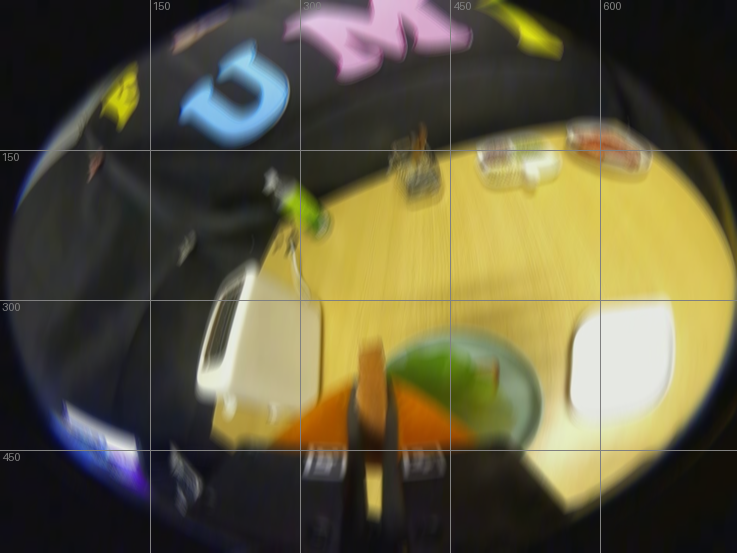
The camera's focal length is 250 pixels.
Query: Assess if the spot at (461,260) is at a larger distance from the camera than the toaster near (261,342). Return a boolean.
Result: true
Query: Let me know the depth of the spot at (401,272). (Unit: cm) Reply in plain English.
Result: Seen from the camera, the spot at (401,272) lies at a depth of 40.8 centimeters.
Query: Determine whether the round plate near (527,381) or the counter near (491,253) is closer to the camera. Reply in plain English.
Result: Between the round plate near (527,381) and the counter near (491,253), the one more in the foreground is the round plate.
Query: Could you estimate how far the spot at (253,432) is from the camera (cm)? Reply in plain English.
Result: From the look of it, the spot at (253,432) is 36.5 centimeters from the camera.
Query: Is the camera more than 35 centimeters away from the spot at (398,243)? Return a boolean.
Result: true
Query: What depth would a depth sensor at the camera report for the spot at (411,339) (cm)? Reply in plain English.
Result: Along the camera's viewing axis, the spot at (411,339) is 32.5 centimeters out.
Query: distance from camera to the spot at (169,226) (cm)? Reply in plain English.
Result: The distance from the camera to the spot at (169,226) comes out to 81.7 centimeters.
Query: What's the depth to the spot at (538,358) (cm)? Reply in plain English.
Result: The estimated depth of the spot at (538,358) from the camera is 21.1 centimeters.
